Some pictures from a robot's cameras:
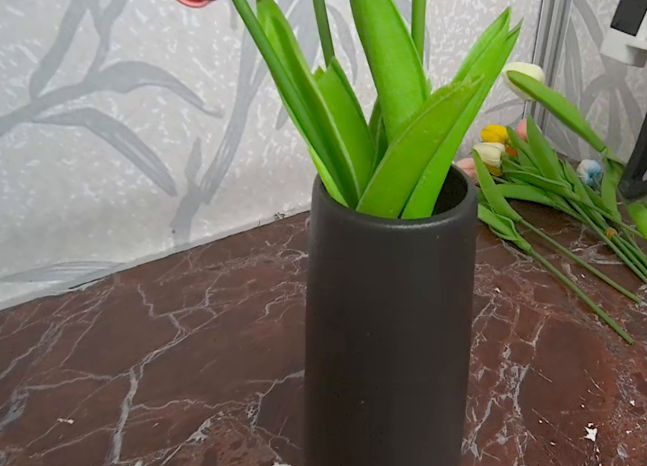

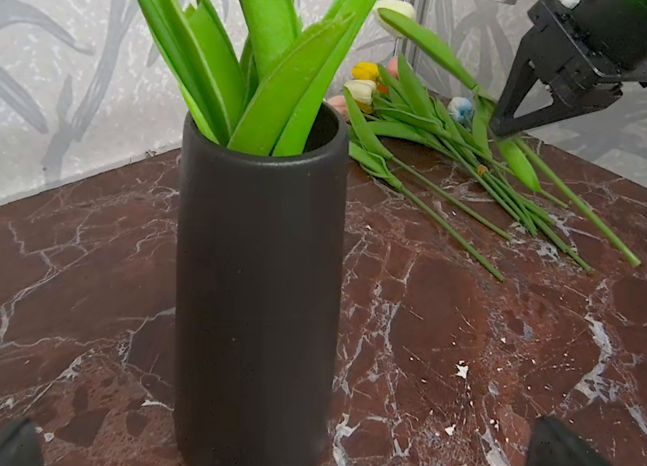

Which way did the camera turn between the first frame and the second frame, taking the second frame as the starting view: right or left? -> left
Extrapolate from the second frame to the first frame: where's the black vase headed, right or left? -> right
